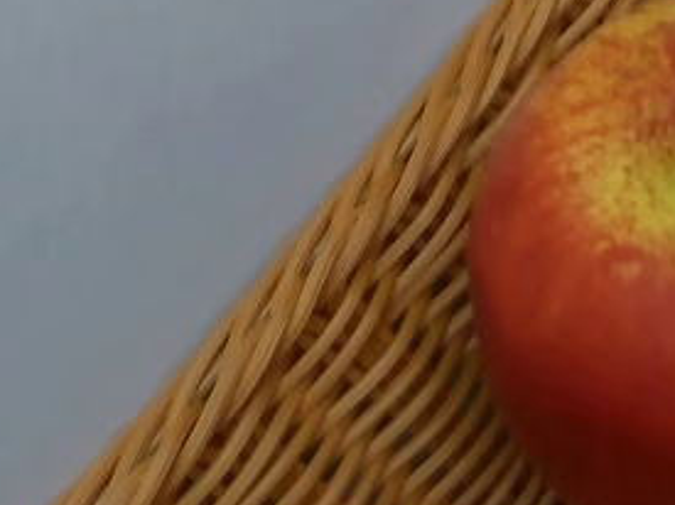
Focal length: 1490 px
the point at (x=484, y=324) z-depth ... 18.9 centimeters
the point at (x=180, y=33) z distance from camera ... 21.8 centimeters
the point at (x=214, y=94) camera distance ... 22.3 centimeters
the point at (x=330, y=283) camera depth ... 21.7 centimeters
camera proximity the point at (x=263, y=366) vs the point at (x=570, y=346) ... the point at (x=570, y=346)
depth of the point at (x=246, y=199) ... 22.8 centimeters
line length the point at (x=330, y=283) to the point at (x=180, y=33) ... 4.1 centimeters
